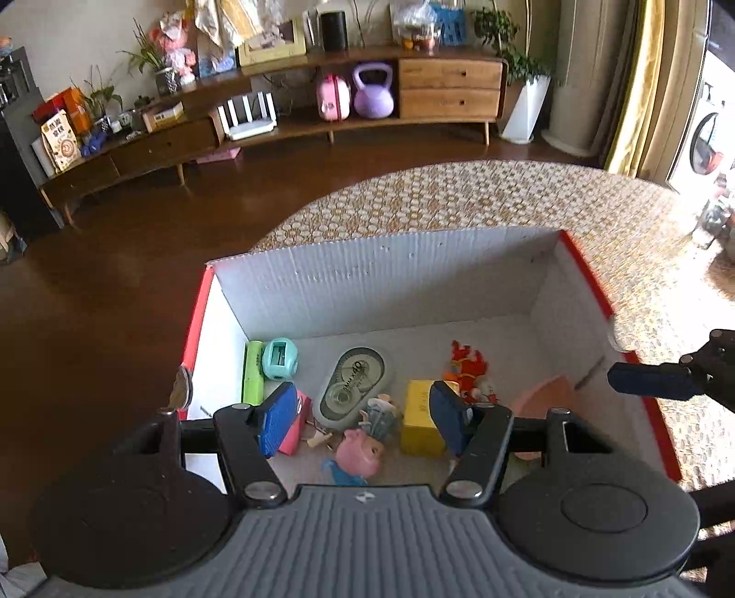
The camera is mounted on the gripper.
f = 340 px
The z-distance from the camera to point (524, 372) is 0.28 meters.
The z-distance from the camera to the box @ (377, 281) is 0.27 meters.
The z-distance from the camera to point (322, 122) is 1.44 meters.
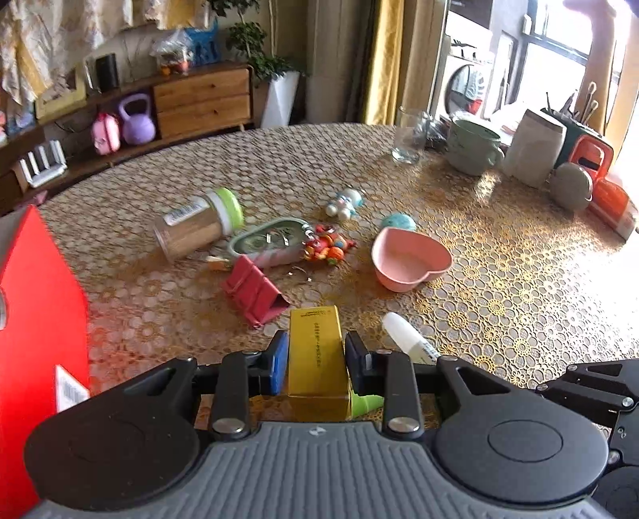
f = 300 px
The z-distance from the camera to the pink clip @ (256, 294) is 0.21 meters.
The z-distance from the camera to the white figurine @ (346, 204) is 0.30 meters.
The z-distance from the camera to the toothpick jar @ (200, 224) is 0.24 meters.
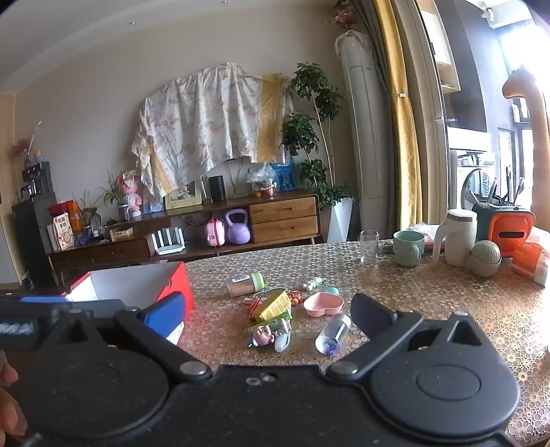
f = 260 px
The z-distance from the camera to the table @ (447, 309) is 0.40 meters.
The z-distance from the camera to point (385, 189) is 1.81 meters.
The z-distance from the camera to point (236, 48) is 1.77 meters.
